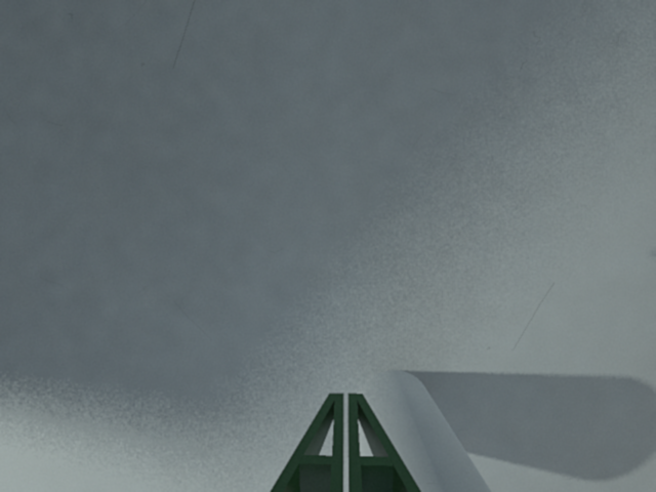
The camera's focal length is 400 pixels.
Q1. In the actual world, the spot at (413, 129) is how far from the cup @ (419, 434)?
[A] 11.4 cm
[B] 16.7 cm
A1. B

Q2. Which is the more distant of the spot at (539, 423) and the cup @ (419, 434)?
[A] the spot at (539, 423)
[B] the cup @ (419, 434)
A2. A

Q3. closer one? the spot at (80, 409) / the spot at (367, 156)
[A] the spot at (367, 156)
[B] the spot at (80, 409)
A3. A

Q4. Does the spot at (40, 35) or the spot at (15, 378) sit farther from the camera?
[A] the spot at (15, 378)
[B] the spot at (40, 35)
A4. A

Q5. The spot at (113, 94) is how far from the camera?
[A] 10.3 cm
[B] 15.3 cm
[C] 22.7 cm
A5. C

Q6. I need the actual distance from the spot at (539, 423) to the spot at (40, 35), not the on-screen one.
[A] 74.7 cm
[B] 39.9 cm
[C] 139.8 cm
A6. B

